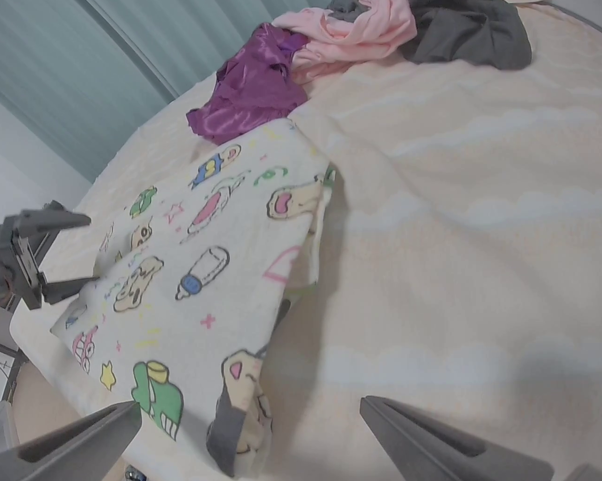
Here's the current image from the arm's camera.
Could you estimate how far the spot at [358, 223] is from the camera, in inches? That's 5.6 in.
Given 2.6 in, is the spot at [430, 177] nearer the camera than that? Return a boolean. False
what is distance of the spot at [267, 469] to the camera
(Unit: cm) 7.7 cm.
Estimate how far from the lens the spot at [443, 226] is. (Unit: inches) Roughly 4.8 in from the viewpoint.
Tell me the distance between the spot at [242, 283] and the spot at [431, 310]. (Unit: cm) About 8.5 cm, straight-line.
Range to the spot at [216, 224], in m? Approximately 0.143 m.
